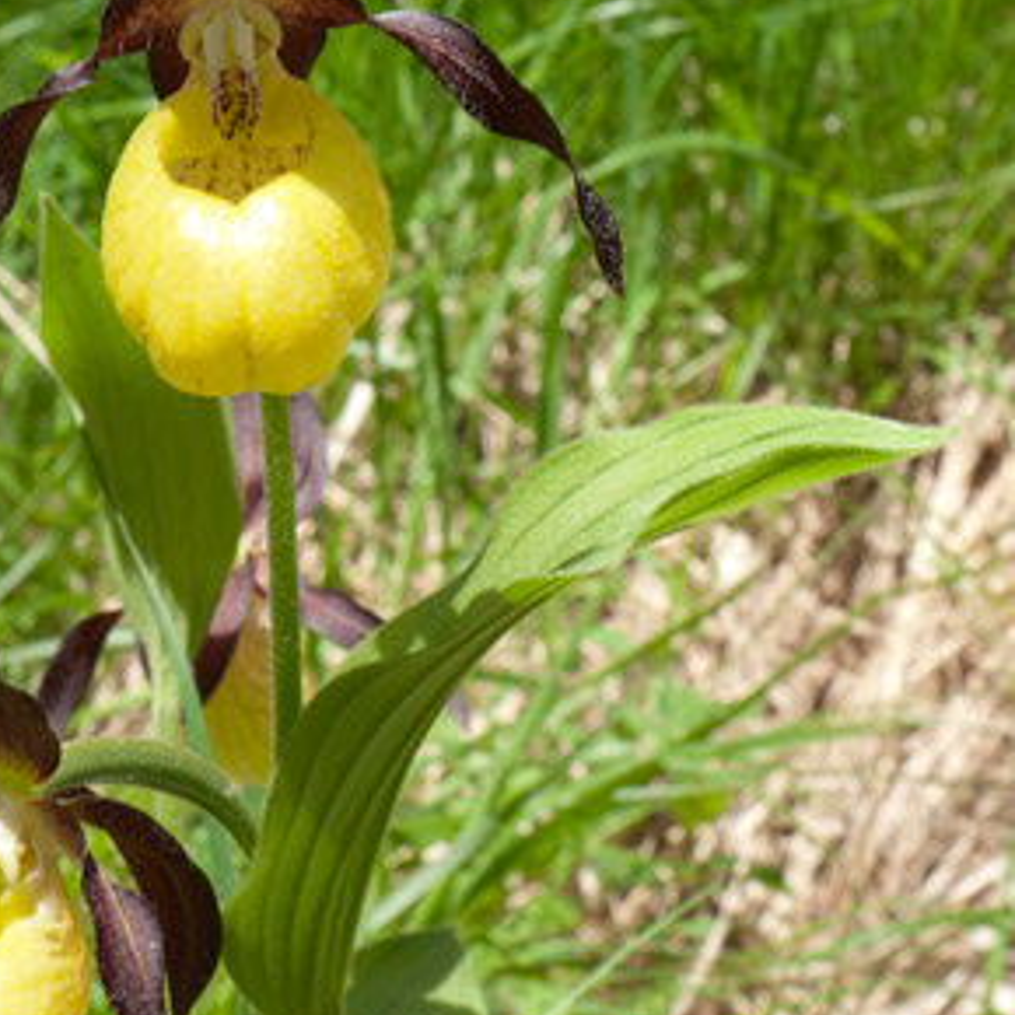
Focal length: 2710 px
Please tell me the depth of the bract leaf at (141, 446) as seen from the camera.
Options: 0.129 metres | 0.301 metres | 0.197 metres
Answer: 0.301 metres
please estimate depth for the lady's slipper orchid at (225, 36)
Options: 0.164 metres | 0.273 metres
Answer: 0.273 metres
